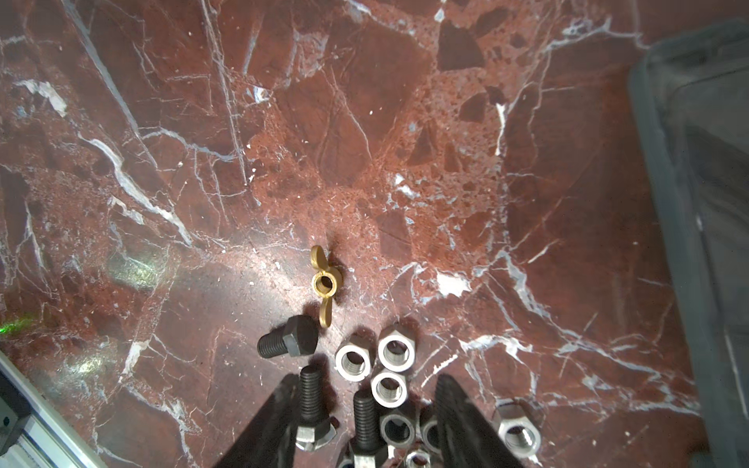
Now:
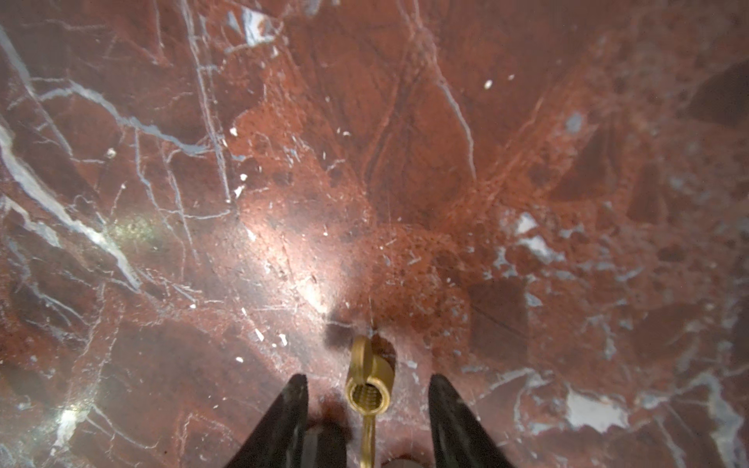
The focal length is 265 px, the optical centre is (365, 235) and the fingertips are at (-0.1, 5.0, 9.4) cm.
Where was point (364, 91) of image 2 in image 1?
[314, 120]
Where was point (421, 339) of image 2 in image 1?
[355, 252]
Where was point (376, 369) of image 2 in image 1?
[329, 269]
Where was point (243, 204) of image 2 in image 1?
[253, 185]
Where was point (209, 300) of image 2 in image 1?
[233, 246]
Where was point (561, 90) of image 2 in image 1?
[404, 112]
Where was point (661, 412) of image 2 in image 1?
[485, 278]
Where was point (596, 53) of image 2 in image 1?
[415, 95]
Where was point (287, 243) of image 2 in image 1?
[278, 204]
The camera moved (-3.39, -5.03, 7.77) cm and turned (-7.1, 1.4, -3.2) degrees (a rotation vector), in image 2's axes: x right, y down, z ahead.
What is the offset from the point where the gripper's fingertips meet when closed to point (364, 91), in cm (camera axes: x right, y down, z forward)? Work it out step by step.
In image 1: (314, 120)
Lens distortion: small
Corrected for the turn = (314, 120) rotated by (7.1, -1.4, 3.2) degrees = (312, 75)
Disparity in x = 312 - 364 = -52 px
Pixels from centre = 312 - 365 = -53 px
Depth = (focal length * move right - pixels from centre * move ahead) / disparity = (265 * (-3.39) - (-53) * 7.77) / (-52) = (-898.35 - (-411.81)) / (-52) = -486.54 / (-52) = 9.4 cm
Right of the camera: about 0.0 cm
Down from the camera: about -4.8 cm
Offset = (right, down, depth) - fingertips = (0.0, -4.8, 9.4) - (-0.1, 5.0, 9.4) = (0.1, -9.8, 0.0) cm
If I closed now, would that point be between the fingertips? no
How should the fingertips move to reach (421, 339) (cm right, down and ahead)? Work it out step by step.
In image 1: (355, 252)
Lens distortion: small
Corrected for the turn = (355, 252) rotated by (7.1, -1.4, 3.2) degrees = (348, 218)
Disparity in y = 218 - 339 = -121 px
Pixels from centre = 218 - 235 = -17 px
Depth = (focal length * move down - pixels from centre * move ahead) / disparity = (265 * (-5.03) - (-17) * 7.77) / (-121) = (-1332.95 - (-132.09)) / (-121) = -1200.86 / (-121) = 9.9 cm
Right of the camera: about 2.1 cm
Down from the camera: about 3.6 cm
Offset = (right, down, depth) - fingertips = (2.1, 3.6, 9.9) - (-0.1, 5.0, 9.4) = (2.2, -1.4, 0.5) cm
If I closed now, would that point be between the fingertips? maybe
